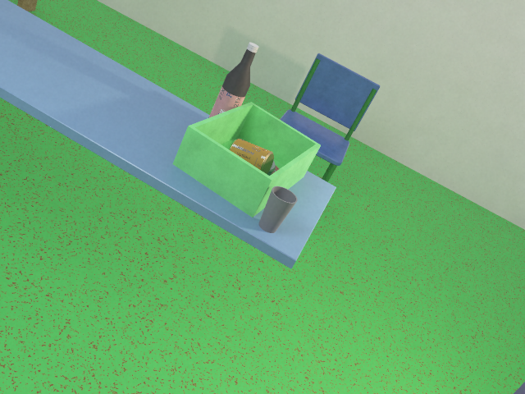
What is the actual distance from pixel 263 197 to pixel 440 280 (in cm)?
246.9

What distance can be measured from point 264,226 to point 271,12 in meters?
3.759

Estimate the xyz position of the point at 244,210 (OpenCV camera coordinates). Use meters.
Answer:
(-0.047, 0.035, 1.474)

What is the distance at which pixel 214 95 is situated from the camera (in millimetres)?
4513

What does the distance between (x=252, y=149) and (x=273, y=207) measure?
0.216 metres

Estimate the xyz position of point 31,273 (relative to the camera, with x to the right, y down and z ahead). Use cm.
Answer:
(-90.0, 29.9, 223.3)

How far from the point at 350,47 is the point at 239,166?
361.8cm

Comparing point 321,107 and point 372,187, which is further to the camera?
point 372,187

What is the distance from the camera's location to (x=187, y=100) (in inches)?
165.92

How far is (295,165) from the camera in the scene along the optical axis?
61.96 inches

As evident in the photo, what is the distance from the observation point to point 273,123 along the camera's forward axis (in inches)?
69.63

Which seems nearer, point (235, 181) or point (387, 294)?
point (235, 181)

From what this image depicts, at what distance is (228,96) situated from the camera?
5.554 feet

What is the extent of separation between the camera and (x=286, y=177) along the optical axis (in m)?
1.562

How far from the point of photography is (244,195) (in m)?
1.459

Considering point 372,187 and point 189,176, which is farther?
point 372,187

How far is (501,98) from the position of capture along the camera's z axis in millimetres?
4620

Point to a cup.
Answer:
(276, 208)
